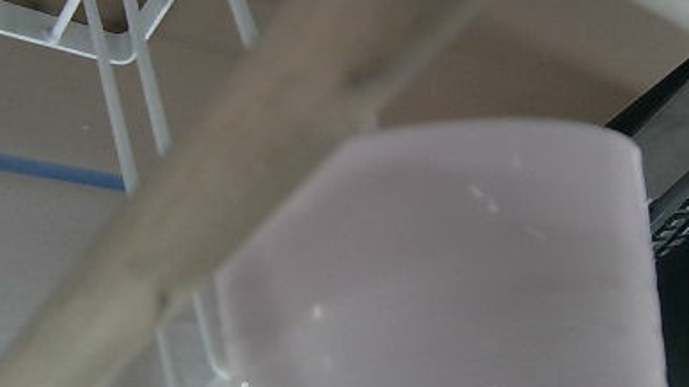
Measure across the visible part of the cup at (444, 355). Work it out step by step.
Real size ≈ 5.9 cm
Opposite edges: (231, 377), (660, 334)
Size in the image = √((660 − 231)² + (377 − 334)²) = 431 px
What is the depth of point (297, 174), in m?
0.081
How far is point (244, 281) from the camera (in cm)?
10.8
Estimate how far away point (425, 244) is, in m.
0.096
